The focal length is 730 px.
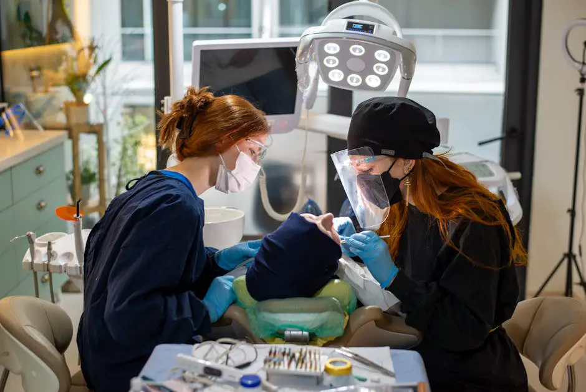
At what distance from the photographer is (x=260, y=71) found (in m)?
2.69

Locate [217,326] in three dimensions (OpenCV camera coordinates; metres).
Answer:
(-0.19, 0.32, 1.80)

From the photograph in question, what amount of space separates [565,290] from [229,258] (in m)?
2.28

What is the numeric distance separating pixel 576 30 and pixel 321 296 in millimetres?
2352

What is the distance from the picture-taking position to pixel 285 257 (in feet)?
5.70

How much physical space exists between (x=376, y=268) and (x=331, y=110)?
1856mm

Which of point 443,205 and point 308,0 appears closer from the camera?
point 443,205

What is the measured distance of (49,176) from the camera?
3629mm

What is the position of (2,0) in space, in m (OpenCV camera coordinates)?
(-1.46, -0.98, 3.67)

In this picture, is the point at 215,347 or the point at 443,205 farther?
the point at 443,205

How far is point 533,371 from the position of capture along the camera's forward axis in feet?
10.2

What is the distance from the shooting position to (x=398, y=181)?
6.28 feet

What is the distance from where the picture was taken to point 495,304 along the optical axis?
184 centimetres

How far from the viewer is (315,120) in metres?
2.85

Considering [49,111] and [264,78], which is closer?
[264,78]

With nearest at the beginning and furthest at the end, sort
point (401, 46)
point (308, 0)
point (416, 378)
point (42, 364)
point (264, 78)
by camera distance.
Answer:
1. point (416, 378)
2. point (42, 364)
3. point (401, 46)
4. point (264, 78)
5. point (308, 0)

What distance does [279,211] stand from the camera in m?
3.75

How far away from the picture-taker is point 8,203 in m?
3.18

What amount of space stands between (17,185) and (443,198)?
213cm

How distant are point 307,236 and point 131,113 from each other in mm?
2290

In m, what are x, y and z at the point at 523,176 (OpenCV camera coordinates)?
(1.15, -0.10, 3.62)

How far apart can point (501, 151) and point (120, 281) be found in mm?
2552

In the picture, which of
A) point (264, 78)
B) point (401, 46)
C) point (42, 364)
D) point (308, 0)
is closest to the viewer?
point (42, 364)
